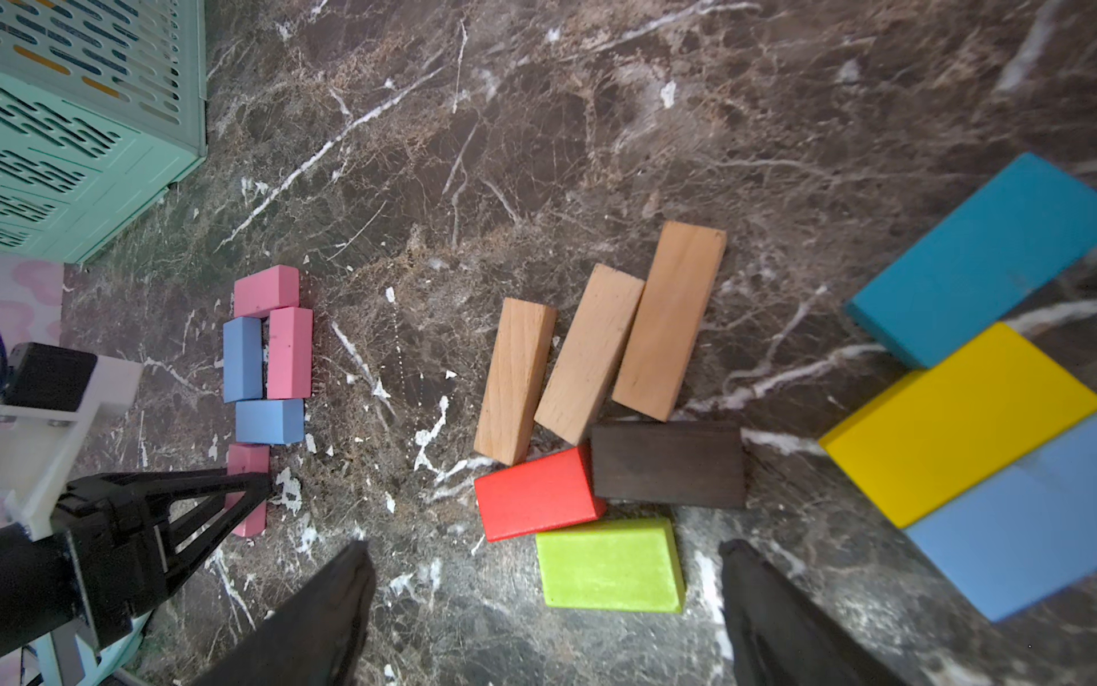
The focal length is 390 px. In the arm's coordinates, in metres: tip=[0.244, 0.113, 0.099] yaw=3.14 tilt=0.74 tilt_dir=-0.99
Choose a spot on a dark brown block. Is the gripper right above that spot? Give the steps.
Dark brown block: pixel (676, 463)
Going straight down, the gripper lands at: (627, 495)
Offset right in the picture: about 0.020 m
Offset up in the picture: about 0.014 m
Picture right, in the arm's axes = (cos(yaw), sin(yaw)) = (cos(3.14), sin(3.14)) = (-1.000, 0.002)
Picture up, in the arm's axes = (-sin(yaw), cos(yaw)) = (-0.002, -1.000)
Move = offset right * picture right + offset up * picture up = 0.020 * (-1.000, 0.002) + 0.014 * (-0.002, -1.000) = (-0.020, -0.014) m
Goal = tip + move = (0.244, 0.113) + (-0.020, -0.014) = (0.224, 0.099) m
Distance to move = sqrt((-0.020)^2 + (-0.014)^2) = 0.024 m
Lined up (within 0.02 m)? 0.024 >= 0.02, so no
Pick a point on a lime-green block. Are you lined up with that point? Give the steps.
Lime-green block: pixel (611, 565)
Going straight down, the gripper lands at: (627, 495)
Offset right in the picture: about -0.008 m
Offset up in the picture: about -0.027 m
Picture right, in the arm's axes = (cos(yaw), sin(yaw)) = (cos(3.14), sin(3.14)) = (-1.000, 0.002)
Picture up, in the arm's axes = (-sin(yaw), cos(yaw)) = (-0.002, -1.000)
Move = offset right * picture right + offset up * picture up = -0.008 * (-1.000, 0.002) + (-0.027) * (-0.002, -1.000) = (0.008, 0.027) m
Goal = tip + move = (0.244, 0.113) + (0.008, 0.027) = (0.252, 0.140) m
Distance to move = sqrt(0.008^2 + 0.027^2) = 0.028 m
Lined up (within 0.02 m)? 0.028 >= 0.02, so no
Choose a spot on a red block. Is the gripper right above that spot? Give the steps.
Red block: pixel (539, 496)
Going straight down, the gripper lands at: (627, 495)
Offset right in the picture: about -0.042 m
Offset up in the picture: about -0.004 m
Picture right, in the arm's axes = (cos(yaw), sin(yaw)) = (cos(3.14), sin(3.14)) = (-1.000, 0.002)
Picture up, in the arm's axes = (-sin(yaw), cos(yaw)) = (-0.002, -1.000)
Move = offset right * picture right + offset up * picture up = -0.042 * (-1.000, 0.002) + (-0.004) * (-0.002, -1.000) = (0.042, 0.004) m
Goal = tip + move = (0.244, 0.113) + (0.042, 0.004) = (0.286, 0.117) m
Distance to move = sqrt(0.042^2 + 0.004^2) = 0.042 m
Lined up (within 0.02 m)? 0.042 >= 0.02, so no
